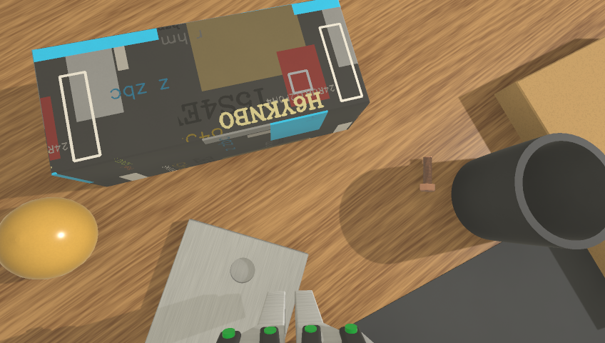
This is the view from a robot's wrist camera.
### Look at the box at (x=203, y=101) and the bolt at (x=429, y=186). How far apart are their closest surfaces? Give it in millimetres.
55 mm

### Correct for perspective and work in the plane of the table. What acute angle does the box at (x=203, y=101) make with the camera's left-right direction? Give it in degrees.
15°

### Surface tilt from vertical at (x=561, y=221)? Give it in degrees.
1°

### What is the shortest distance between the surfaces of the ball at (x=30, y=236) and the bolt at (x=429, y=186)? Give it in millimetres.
197 mm

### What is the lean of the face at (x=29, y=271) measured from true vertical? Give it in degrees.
43°

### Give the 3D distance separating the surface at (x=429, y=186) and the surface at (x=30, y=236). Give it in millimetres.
220 mm

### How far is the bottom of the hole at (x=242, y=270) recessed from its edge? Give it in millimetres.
3 mm

